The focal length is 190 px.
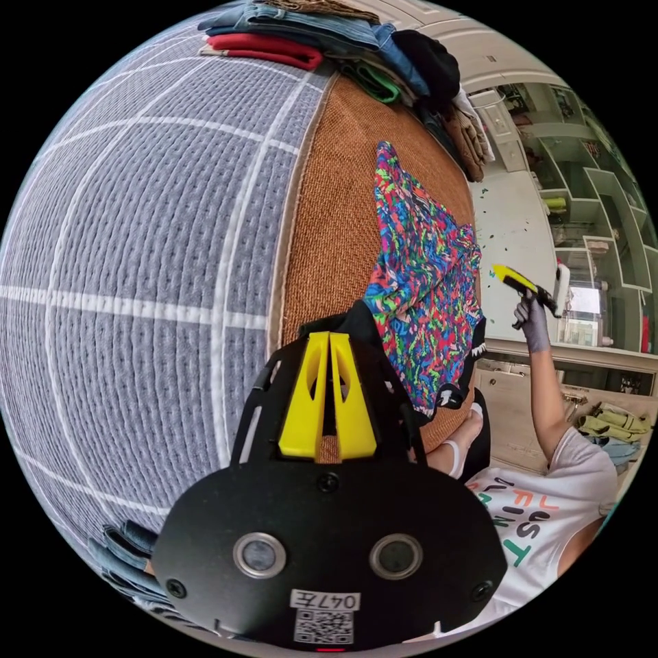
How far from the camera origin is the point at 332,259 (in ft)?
1.015

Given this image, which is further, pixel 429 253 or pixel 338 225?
pixel 429 253

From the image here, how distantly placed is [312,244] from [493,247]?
99.90 inches

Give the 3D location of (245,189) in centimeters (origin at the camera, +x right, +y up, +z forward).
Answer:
(-12.3, 20.8, 21.3)

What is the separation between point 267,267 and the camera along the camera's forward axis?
249mm

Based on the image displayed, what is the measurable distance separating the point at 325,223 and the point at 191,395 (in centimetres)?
33.1

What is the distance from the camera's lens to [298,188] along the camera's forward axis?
0.842ft

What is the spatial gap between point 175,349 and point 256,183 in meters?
0.256

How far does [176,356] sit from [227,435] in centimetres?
12.8

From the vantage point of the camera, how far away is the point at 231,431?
0.750 feet

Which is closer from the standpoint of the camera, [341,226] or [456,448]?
[341,226]

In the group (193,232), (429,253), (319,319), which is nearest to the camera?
(193,232)

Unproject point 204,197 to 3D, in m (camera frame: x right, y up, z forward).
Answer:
(-0.167, 0.181, 0.183)

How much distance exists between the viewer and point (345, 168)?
1.024 ft

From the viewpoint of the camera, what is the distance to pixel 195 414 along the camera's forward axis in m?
0.203

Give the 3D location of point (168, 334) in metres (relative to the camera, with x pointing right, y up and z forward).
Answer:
(-0.193, 0.000, 0.181)

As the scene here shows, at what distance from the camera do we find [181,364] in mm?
192

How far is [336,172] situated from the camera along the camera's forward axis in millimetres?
299

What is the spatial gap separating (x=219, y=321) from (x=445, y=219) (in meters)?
0.725

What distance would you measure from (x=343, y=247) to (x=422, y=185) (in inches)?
18.46

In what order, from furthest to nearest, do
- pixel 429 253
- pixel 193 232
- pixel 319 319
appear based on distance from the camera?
pixel 429 253 > pixel 319 319 > pixel 193 232

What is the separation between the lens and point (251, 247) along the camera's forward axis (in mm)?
233

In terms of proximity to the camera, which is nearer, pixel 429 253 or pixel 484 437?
pixel 429 253
